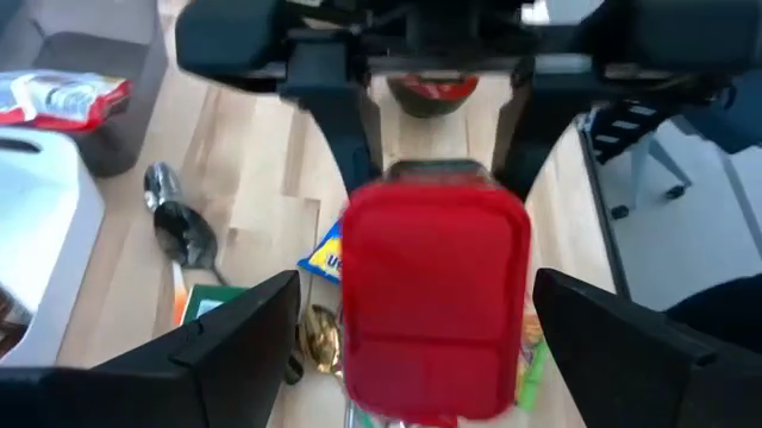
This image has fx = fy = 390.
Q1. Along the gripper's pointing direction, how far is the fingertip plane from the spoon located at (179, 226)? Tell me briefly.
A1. 226 mm or so.

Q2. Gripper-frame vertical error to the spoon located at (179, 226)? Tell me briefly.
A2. It's 70 mm down in the gripper's frame.

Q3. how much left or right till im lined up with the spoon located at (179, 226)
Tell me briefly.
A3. Should be 196 mm to the left.

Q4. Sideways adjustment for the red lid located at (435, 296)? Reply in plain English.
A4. Roughly 3 mm to the right for the red lid located at (435, 296).

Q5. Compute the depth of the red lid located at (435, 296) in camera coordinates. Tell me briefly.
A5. Close to 98 mm.

